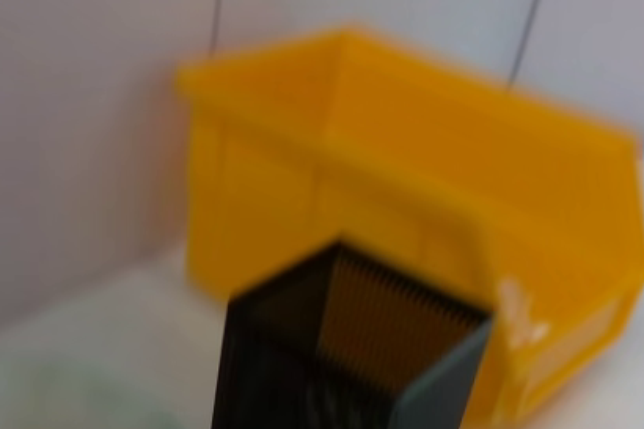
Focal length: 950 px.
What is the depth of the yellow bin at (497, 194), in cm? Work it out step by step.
Physical size ≈ 24.0 cm
Edge pixels: (193, 143), (631, 312)
Size in pixels = sqrt((631 - 193)^2 + (312 - 143)^2) = 469 px
Distance = focal length * physical size / size in pixels = 950 * 24.0 / 469 = 48.6 cm
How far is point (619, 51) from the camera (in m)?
0.781
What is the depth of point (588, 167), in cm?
48.2
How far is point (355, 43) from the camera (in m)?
0.556
